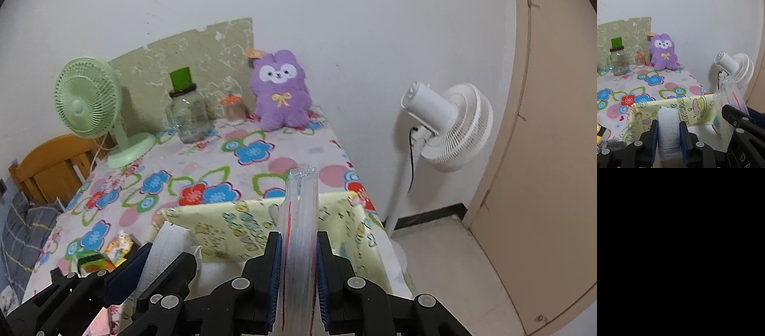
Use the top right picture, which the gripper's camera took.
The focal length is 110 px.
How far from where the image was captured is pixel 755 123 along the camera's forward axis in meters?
0.083

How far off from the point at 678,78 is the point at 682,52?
28.1 cm

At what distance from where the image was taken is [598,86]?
15.02 inches

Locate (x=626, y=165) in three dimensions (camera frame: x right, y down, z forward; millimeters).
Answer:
(-32, 49, 45)

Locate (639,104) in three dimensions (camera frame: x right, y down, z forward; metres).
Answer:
(-0.071, 0.035, 0.173)

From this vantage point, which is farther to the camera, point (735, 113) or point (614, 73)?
point (614, 73)

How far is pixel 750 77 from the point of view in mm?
579

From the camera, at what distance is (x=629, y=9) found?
44.3 cm

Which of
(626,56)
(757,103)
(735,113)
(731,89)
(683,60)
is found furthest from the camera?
(757,103)

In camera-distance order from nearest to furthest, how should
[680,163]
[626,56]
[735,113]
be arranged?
1. [680,163]
2. [735,113]
3. [626,56]

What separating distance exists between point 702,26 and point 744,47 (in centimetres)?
48.8

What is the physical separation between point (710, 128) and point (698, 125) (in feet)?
0.114

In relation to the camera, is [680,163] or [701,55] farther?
[701,55]

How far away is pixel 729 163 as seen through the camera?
55 mm

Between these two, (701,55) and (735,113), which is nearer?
(735,113)

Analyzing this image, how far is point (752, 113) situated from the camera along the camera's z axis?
0.107 metres

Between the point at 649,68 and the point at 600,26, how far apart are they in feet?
1.295

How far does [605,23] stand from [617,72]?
31.0cm

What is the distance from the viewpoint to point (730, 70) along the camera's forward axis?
0.665 metres

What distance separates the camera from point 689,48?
0.697m

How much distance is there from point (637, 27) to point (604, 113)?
1.599 ft

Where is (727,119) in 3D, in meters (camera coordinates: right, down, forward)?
(0.057, 0.041, 0.116)

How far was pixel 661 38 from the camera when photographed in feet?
1.834
